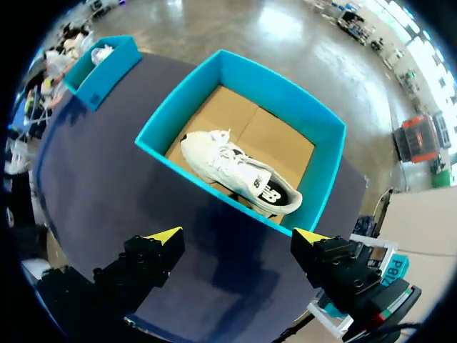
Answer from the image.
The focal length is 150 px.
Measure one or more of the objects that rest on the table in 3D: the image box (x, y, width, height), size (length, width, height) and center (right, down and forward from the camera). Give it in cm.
1. large teal box: [136, 50, 210, 186], [38.7, 31.1, 13.3], [5.5, -7.7, 33.2] cm

